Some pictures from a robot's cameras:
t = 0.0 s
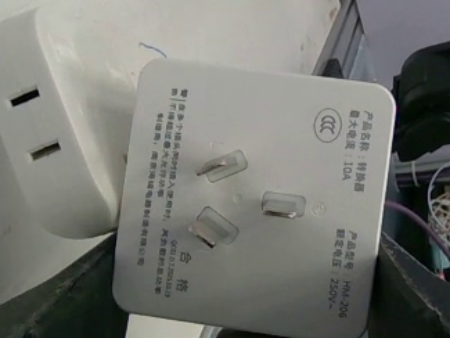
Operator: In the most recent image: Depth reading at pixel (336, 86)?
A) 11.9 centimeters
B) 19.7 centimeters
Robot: A
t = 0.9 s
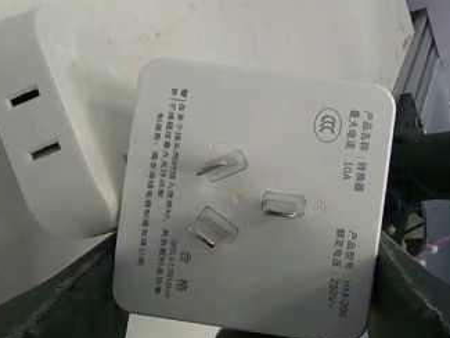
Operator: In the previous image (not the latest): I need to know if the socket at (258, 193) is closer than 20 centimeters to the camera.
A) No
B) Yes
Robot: B
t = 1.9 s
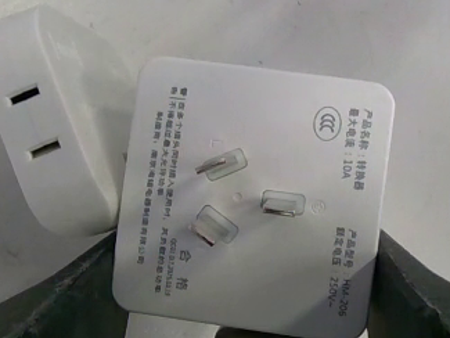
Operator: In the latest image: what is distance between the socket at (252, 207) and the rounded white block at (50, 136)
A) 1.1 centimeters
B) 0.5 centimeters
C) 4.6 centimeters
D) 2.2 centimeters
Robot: C
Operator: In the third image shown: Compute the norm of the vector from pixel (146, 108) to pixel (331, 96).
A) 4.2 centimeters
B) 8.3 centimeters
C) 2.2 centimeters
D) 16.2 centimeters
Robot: A
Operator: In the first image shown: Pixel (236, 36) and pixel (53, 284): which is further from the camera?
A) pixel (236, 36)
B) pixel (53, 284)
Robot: A
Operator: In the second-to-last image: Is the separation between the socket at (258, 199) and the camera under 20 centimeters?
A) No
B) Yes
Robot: B
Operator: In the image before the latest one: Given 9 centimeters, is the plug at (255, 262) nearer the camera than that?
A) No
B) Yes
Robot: A
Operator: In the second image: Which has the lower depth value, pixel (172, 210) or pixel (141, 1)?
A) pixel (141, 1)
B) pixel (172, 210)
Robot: B
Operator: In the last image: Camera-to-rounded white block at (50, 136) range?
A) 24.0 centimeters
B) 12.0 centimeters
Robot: B
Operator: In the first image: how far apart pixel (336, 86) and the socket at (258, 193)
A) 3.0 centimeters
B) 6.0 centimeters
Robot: A
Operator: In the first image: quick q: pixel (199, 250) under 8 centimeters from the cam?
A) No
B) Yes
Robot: A
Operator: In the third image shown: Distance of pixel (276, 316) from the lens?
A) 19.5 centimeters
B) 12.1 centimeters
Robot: B
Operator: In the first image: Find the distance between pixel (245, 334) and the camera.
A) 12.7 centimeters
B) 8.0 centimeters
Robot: A
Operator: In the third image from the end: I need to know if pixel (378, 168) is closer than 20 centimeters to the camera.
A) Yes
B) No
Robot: A
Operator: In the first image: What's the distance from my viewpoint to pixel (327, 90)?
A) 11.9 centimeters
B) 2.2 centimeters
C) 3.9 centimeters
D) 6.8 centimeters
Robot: A
